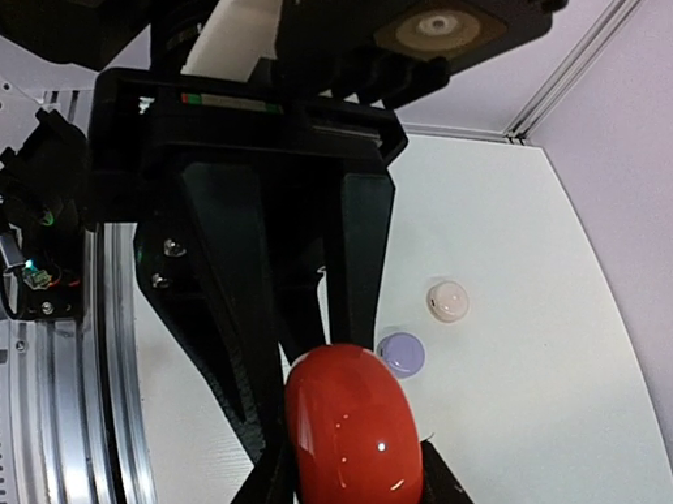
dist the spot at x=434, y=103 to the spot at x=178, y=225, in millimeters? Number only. 689
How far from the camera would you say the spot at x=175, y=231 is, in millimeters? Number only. 106
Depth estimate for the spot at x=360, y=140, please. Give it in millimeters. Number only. 134
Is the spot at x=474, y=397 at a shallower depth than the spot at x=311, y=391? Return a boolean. False
